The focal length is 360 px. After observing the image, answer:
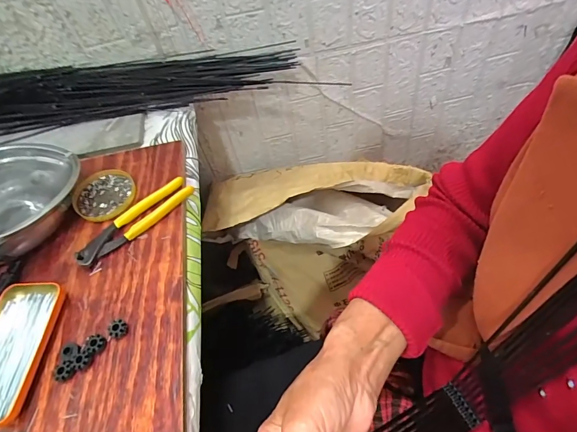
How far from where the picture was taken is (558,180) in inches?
7.04

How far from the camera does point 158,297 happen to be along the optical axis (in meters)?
0.416

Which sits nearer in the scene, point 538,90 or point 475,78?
point 538,90

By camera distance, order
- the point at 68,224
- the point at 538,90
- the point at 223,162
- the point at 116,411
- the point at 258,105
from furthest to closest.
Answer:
the point at 223,162 > the point at 258,105 > the point at 68,224 > the point at 116,411 > the point at 538,90

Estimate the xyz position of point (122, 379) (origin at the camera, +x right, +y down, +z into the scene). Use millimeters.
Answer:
(-170, 168, 367)

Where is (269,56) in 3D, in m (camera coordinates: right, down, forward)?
(-0.036, -0.302, 0.677)

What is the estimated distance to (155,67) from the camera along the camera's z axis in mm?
671

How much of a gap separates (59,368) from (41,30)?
57.7 centimetres

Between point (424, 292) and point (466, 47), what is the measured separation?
2.211ft

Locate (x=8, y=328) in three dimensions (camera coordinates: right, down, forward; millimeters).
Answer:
(-315, 127, 405)

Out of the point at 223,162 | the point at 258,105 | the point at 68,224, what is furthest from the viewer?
the point at 223,162

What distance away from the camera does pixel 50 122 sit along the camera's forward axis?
639 mm

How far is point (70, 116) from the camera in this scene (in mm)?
638

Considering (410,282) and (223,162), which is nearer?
(410,282)

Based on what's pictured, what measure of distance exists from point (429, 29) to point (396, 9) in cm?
9.3

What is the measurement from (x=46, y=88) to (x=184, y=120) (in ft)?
0.879

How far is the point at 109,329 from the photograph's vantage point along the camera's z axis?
1.271 feet

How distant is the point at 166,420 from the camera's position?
343mm

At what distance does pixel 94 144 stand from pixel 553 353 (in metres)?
0.649

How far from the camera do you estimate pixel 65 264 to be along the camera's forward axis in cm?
45.9

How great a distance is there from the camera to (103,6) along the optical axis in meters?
0.614

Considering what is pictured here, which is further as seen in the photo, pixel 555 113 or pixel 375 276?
pixel 375 276

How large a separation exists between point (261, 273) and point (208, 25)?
2.076 ft
